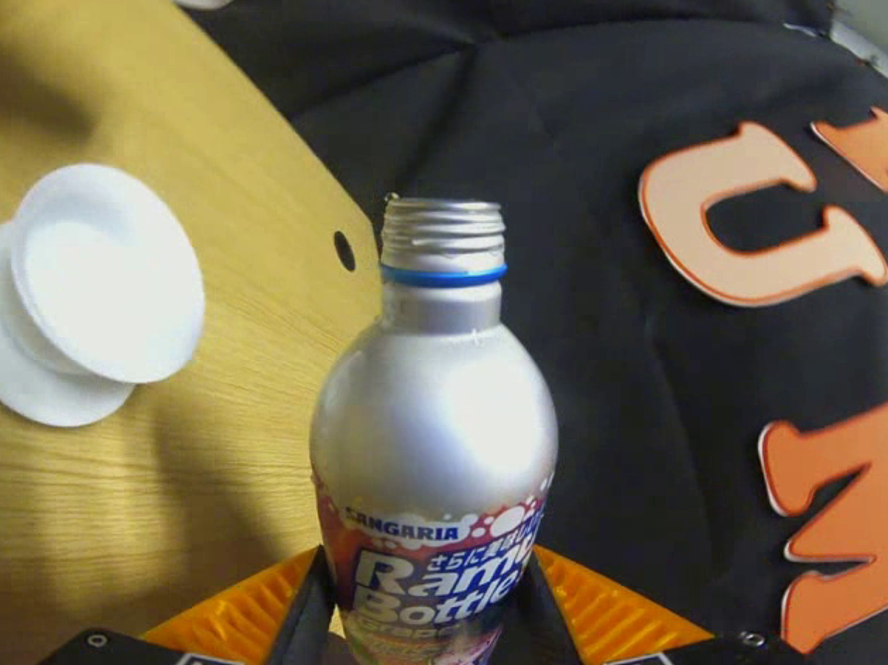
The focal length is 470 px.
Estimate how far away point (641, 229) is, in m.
0.465
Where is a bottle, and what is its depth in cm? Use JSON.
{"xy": [434, 424], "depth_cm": 9.2}
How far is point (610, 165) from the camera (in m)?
0.461
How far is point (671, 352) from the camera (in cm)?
47.4
